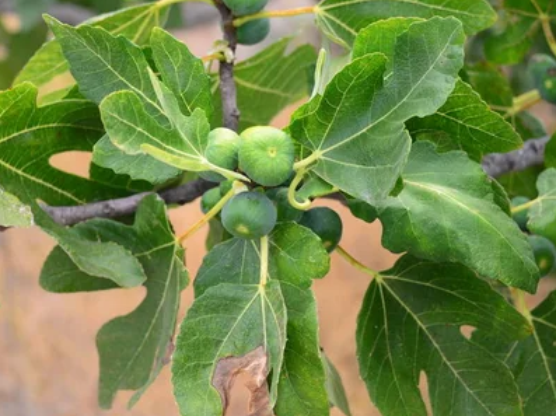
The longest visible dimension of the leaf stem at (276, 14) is 0.05 m.
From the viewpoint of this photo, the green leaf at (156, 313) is 0.86 m away.
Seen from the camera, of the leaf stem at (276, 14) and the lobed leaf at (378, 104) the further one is the leaf stem.
